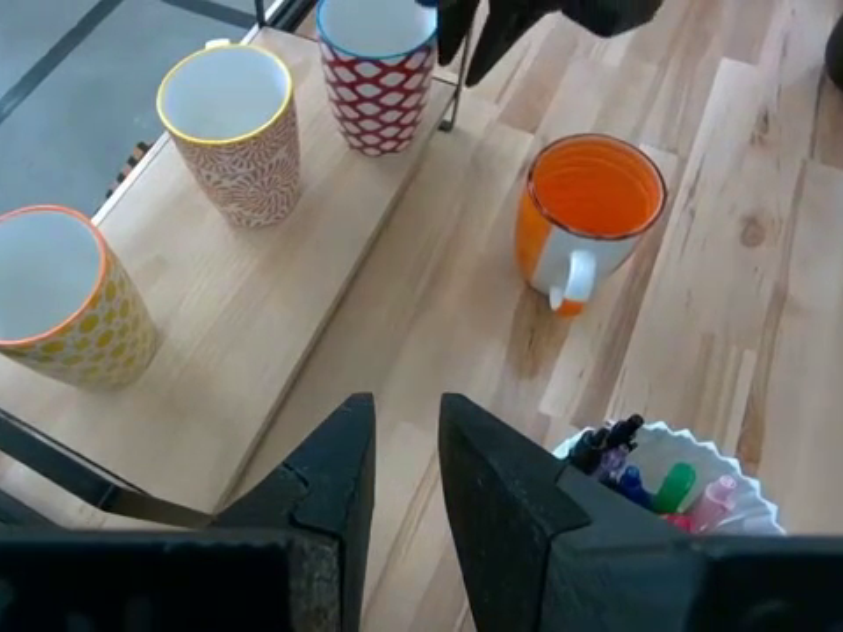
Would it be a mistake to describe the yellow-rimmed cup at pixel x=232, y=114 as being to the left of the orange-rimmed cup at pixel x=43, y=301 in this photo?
Yes
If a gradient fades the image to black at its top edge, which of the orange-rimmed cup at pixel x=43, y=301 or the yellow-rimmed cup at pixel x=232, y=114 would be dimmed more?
The yellow-rimmed cup
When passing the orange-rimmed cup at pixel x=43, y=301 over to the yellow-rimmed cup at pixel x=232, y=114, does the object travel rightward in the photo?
Yes
